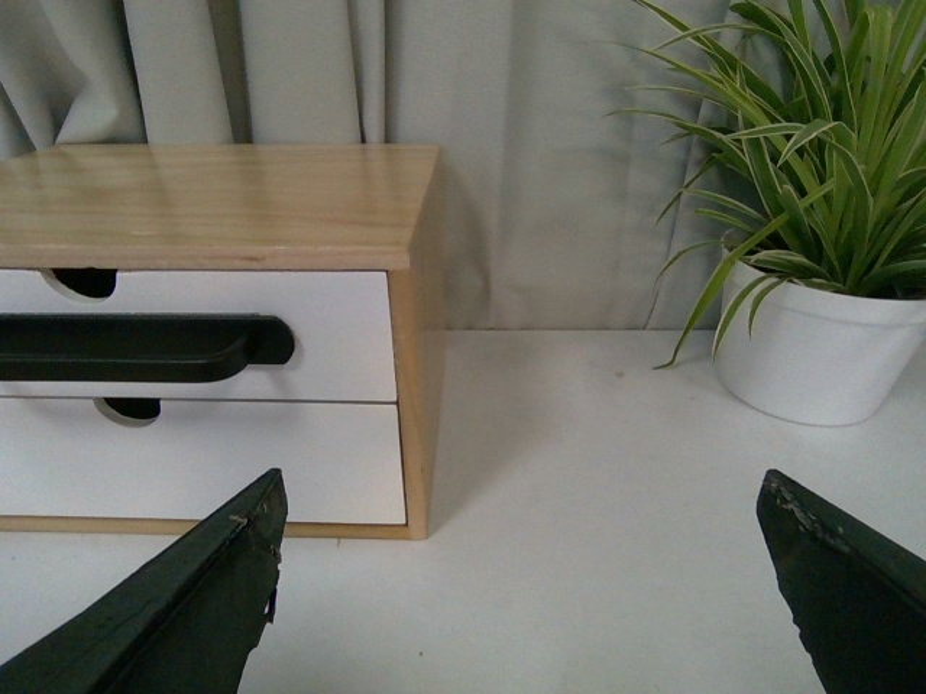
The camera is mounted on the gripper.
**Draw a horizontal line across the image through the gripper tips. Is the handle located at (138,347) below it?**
no

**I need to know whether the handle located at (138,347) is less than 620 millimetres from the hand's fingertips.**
yes

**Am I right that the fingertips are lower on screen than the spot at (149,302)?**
yes

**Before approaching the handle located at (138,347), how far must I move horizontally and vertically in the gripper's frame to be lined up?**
174 millimetres left, 73 millimetres down

